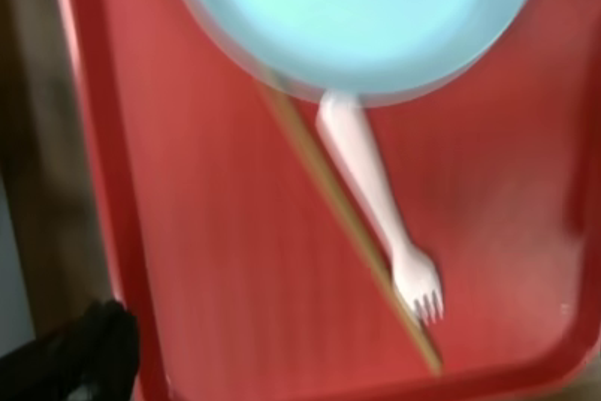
> What forward distance along the tool axis separates the fingertips from the red tray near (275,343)? Measure in centimeters. Number only.
14.3
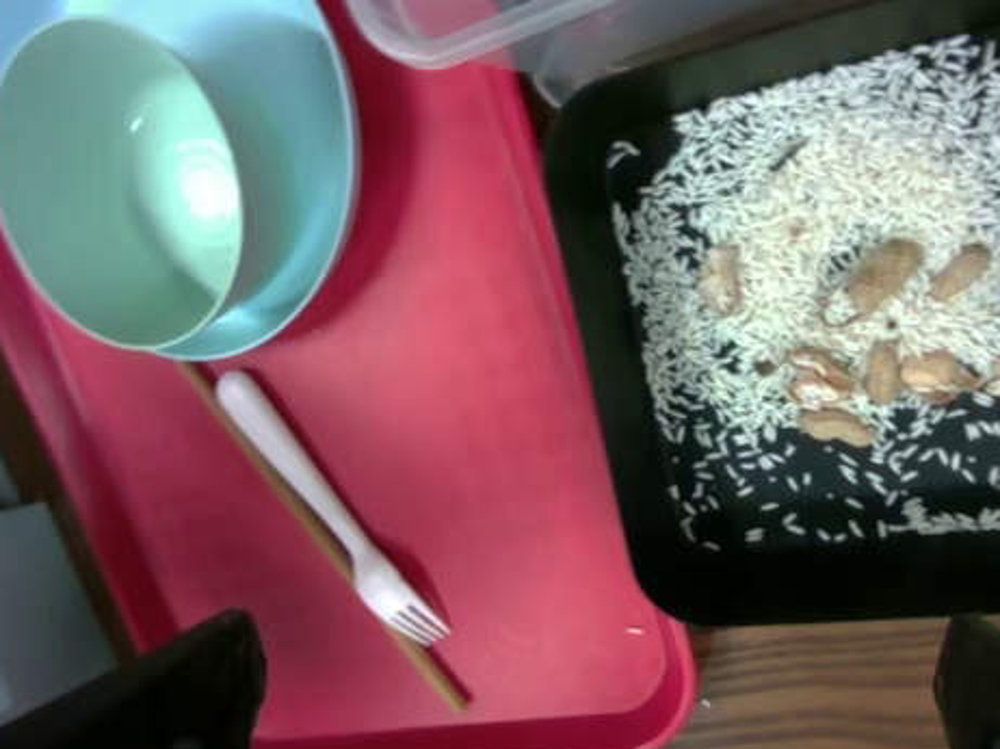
> What forward distance along the tool axis separates the fingertips from the red tray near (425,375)? Measure in centimeters. Number only.
20.1
